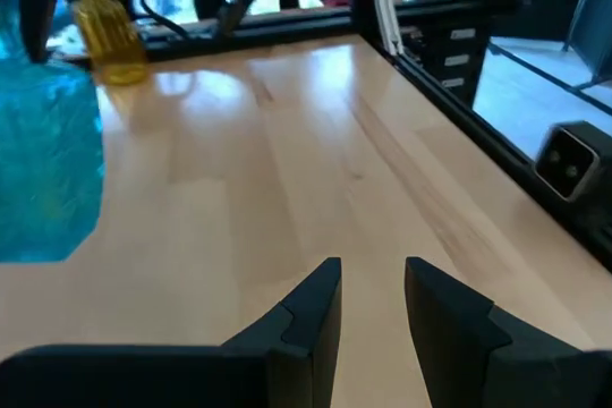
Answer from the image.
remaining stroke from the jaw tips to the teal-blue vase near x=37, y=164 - 7.1 centimeters
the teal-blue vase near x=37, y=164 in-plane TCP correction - 15.2 centimeters to the left, 1.6 centimeters up
